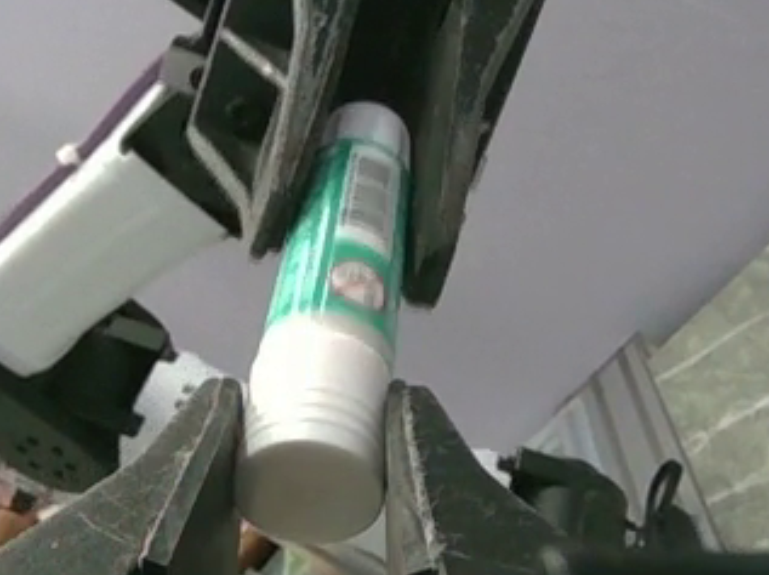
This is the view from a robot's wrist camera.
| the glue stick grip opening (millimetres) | 18 |
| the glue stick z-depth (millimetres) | 128 |
